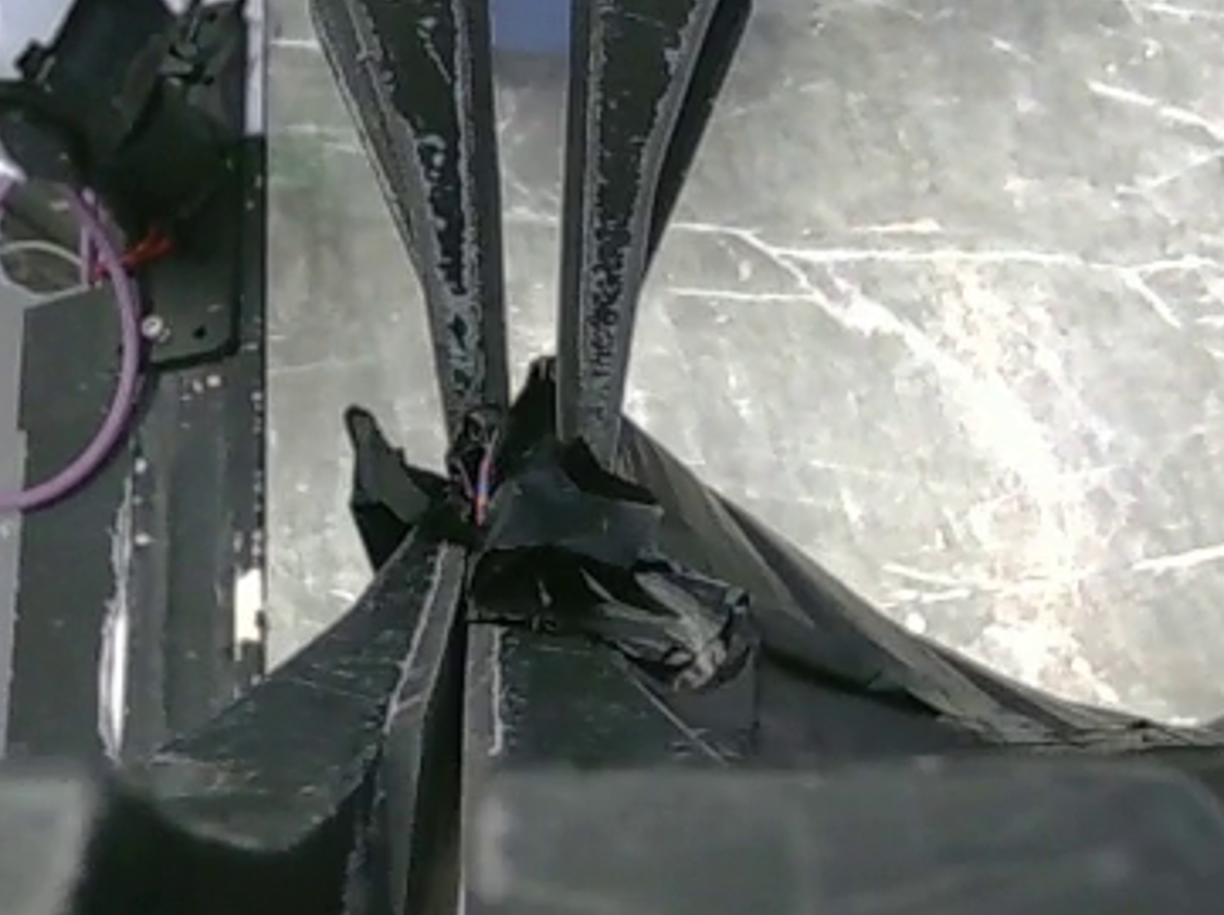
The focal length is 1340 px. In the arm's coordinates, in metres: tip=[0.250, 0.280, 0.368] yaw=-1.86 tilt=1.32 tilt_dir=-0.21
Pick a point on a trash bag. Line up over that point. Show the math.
Trash bag: pixel (544, 520)
Spot straight below the gripper: (805, 844)
Gap right in the picture ≈ 0.010 m (as if seen from straight overhead; perspective puts the point's pixel left of the landing spot)
Gap up in the picture ≈ -0.002 m
Picture right, in the arm's axes = (cos(yaw), sin(yaw)) = (cos(-1.86), sin(-1.86)) = (-0.285, -0.958)
Picture up, in the arm's axes = (-sin(yaw), cos(yaw)) = (0.958, -0.285)
Move = gap right × picture right + gap up × picture up = 0.010 × (-0.285, -0.958) + (-0.002) × (0.958, -0.285) = (-0.005, -0.009) m
Goal = tip + move = (0.250, 0.280) + (-0.005, -0.009) = (0.245, 0.271) m
Distance to move = √((-0.005)² + (-0.009)²) = 0.010 m
Lined up to begin with (within 0.02 m)? 0.010 < 0.02, so yes
